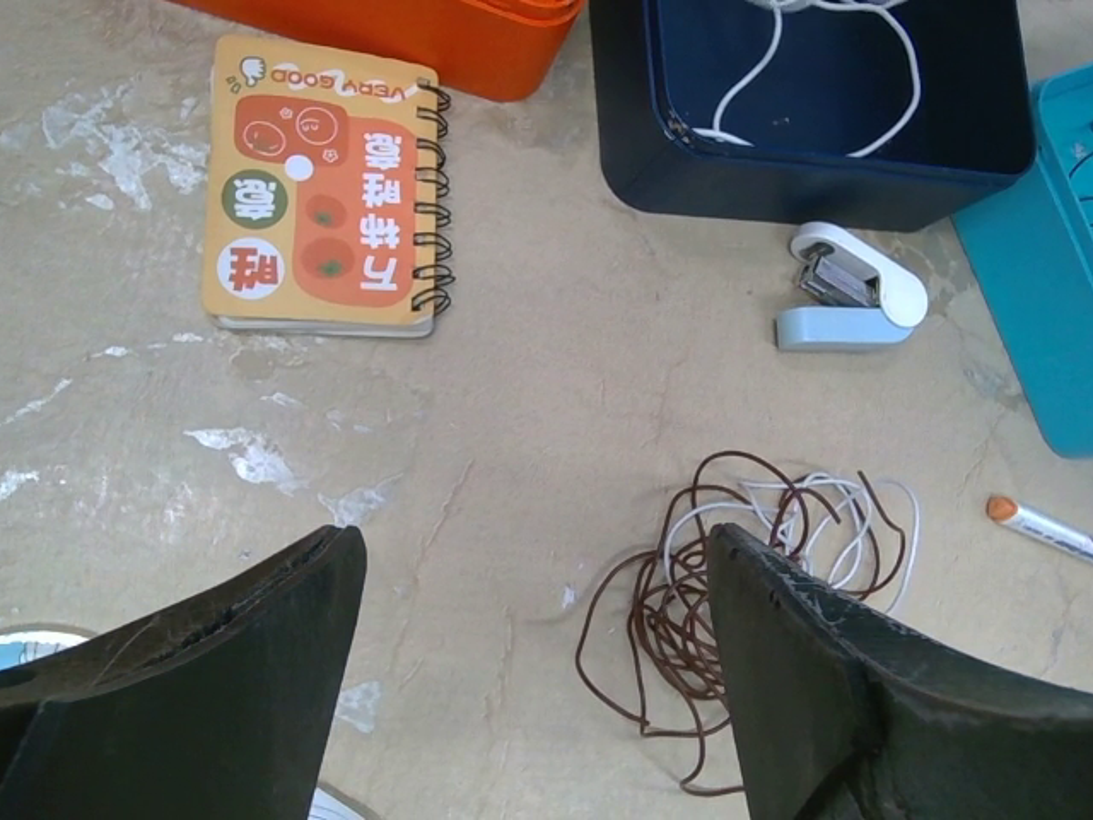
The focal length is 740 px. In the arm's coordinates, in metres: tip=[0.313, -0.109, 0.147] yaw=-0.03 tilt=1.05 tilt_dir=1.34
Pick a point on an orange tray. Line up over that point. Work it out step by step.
Orange tray: at (487, 41)
Going straight down, the gripper lands at: (431, 546)
Gap right in the image ≈ 0.008 m
Gap up in the image ≈ 0.182 m
Image right, in the arm's axes = (cos(yaw), sin(yaw)) = (cos(-0.03), sin(-0.03)) = (1.000, -0.030)
Image up, in the arm's axes = (-sin(yaw), cos(yaw)) = (0.030, 1.000)
Move = gap right × image right + gap up × image up = 0.008 × (1.000, -0.030) + 0.182 × (0.030, 1.000) = (0.013, 0.182) m
Goal = tip + move = (0.313, -0.109) + (0.013, 0.182) = (0.326, 0.073) m
Distance to move = √(0.013² + 0.182²) = 0.182 m
Lined up before moving (within 0.02 m)? 0.182 ≥ 0.02, so no
